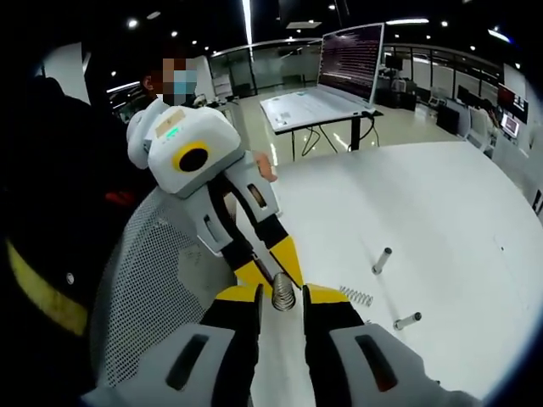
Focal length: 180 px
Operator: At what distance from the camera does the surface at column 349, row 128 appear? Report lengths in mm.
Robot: The depth is 2736 mm.
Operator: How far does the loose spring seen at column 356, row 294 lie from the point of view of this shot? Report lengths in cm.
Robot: 22 cm or so.
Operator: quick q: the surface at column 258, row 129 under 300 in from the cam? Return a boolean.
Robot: true
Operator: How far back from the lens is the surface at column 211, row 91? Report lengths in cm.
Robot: 464 cm.
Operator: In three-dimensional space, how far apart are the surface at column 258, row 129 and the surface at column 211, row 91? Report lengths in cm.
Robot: My estimate is 318 cm.
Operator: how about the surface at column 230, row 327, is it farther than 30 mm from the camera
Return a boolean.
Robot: true
